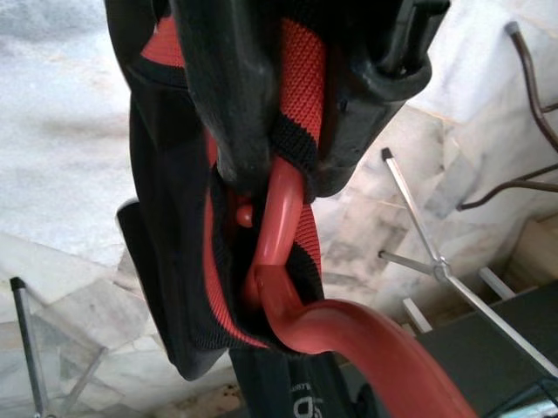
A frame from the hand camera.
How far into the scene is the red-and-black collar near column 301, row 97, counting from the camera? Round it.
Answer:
approx. 6 cm
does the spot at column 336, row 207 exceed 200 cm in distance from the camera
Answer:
no
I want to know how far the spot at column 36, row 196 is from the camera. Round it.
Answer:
approx. 81 cm
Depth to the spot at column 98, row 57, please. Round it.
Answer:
approx. 68 cm
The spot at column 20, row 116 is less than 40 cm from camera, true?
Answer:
no
